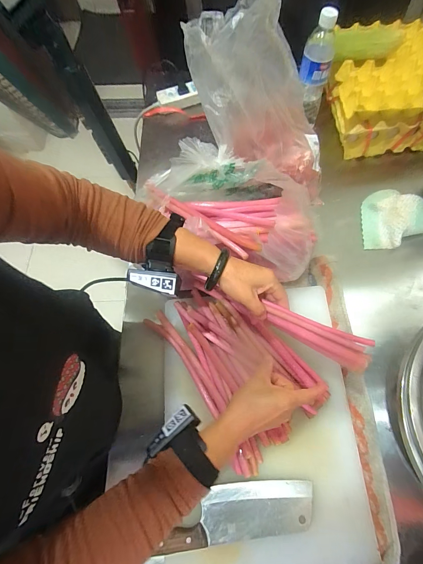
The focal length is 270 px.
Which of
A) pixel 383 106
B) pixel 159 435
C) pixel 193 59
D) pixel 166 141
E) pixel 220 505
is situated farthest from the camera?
pixel 166 141

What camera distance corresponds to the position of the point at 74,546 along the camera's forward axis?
0.239m

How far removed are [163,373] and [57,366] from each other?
248mm

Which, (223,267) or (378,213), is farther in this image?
(378,213)

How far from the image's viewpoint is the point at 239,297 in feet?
1.263

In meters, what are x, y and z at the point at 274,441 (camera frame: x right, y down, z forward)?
(0.105, 0.258, 0.412)

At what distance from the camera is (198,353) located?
0.487 meters

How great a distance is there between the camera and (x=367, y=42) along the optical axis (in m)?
0.588

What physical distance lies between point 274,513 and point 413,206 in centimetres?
62.2

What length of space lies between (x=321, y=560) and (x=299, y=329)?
1.135 feet

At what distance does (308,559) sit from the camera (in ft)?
1.207

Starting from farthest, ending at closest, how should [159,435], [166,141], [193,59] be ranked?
[166,141] → [193,59] → [159,435]

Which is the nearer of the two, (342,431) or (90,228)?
(90,228)

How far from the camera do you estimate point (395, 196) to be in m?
0.553

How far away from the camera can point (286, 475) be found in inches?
16.96

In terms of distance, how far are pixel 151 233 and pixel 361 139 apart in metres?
0.562

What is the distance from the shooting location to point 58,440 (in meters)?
0.291

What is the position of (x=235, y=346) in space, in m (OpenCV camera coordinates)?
(0.049, 0.117, 0.477)

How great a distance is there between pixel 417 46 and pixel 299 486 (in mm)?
960

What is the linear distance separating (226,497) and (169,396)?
181 millimetres

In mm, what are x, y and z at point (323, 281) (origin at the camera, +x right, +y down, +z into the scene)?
(238, 0, 537)

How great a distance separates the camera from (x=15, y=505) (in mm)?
250

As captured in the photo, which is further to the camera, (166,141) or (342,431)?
(166,141)
